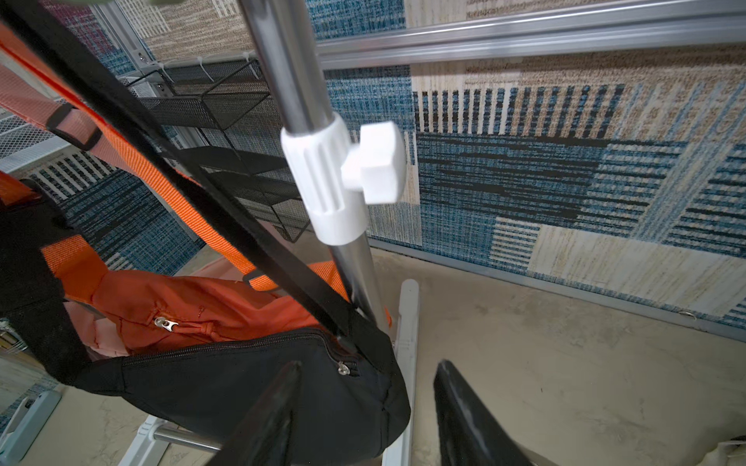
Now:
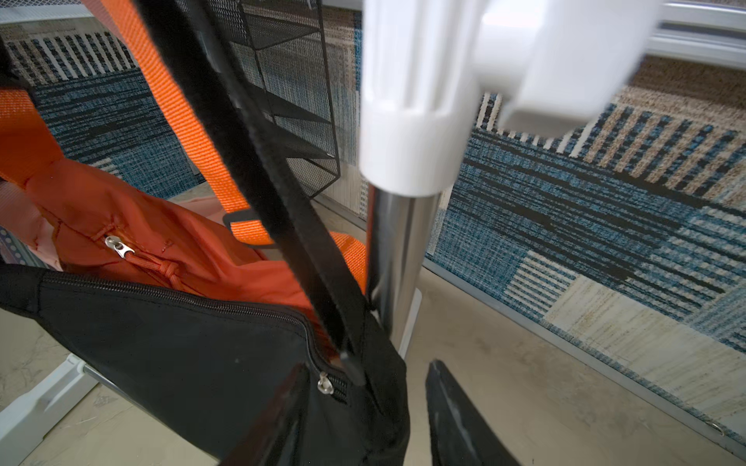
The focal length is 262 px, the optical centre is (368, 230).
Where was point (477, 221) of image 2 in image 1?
[447, 206]
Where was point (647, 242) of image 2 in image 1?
[580, 183]
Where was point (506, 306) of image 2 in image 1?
[494, 269]
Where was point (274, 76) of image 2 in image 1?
[242, 135]
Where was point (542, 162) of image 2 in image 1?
[480, 145]
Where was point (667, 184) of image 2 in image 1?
[576, 135]
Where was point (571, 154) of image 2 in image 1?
[500, 132]
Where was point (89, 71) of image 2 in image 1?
[83, 184]
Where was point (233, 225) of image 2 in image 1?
[251, 281]
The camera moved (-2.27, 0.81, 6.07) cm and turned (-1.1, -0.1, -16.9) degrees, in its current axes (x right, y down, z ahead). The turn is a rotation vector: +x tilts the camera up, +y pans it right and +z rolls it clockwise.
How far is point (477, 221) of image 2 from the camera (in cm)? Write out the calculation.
Match in image 1: (447, 206)
Lens distortion: small
Corrected for the turn = (447, 206) rotated by (1.1, 0.1, 16.9) degrees = (452, 225)
Disparity in x = 452 - 477 = -25 px
Pixels from centre = 452 - 368 = 84 px
Depth = (focal length * move right - pixels from centre * move ahead) / disparity = (262 * (-2.27) - 84 * 6.07) / (-25) = (-594.74 - 509.88) / (-25) = -1104.62 / (-25) = 44.2 cm
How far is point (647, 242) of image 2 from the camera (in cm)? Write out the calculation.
Match in image 1: (580, 183)
Lens distortion: small
Corrected for the turn = (580, 183) rotated by (1.1, 0.1, 16.9) degrees = (586, 242)
Disparity in x = 586 - 647 = -61 px
Pixels from centre = 586 - 368 = 218 px
Depth = (focal length * move right - pixels from centre * move ahead) / disparity = (262 * (-2.27) - 218 * 6.07) / (-61) = (-594.74 - 1323.26) / (-61) = -1918 / (-61) = 31.4 cm
